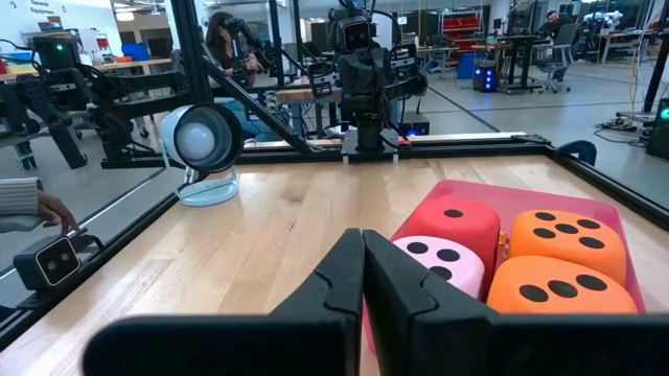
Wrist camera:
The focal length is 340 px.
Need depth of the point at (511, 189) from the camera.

16.0 inches

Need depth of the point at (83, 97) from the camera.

29.5 inches

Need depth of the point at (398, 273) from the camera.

2.9 inches

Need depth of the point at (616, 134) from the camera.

128.7 inches

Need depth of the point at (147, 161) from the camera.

31.7 inches

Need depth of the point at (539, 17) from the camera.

182.2 inches

